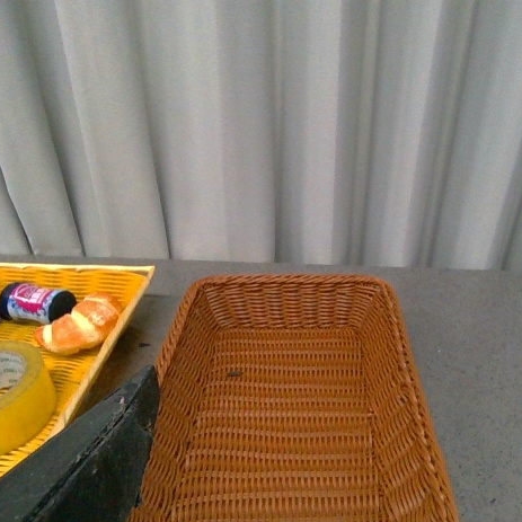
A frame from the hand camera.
**Tell me how to nudge the arm so it's aiming right at the basket at (292, 418). [m]**
0.014m to the left and 0.265m down.

**How far should the end effector advance along its axis to be level with the basket at (292, 418)? [m]**
Around 0.229m to go.

